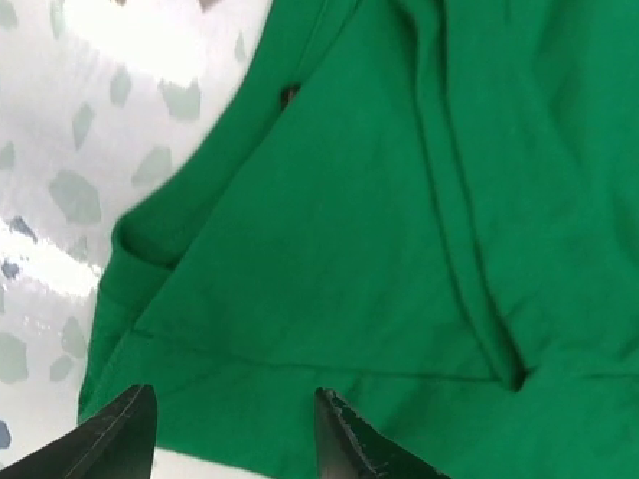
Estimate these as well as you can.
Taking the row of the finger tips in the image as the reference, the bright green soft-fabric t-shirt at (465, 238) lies above it.
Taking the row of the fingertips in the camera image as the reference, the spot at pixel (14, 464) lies below it.
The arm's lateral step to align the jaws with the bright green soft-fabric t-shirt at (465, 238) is 82mm right.
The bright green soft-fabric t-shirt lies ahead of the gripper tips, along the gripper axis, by 73mm.
